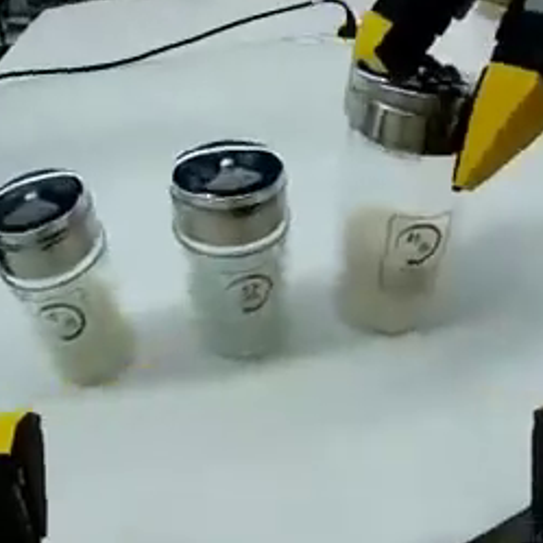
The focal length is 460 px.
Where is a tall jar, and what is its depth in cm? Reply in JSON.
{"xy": [404, 123], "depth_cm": 15.7}
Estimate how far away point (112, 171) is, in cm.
33.6
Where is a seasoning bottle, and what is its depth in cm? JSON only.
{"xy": [42, 225], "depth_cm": 14.1}
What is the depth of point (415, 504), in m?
0.150
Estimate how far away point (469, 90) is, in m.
0.157
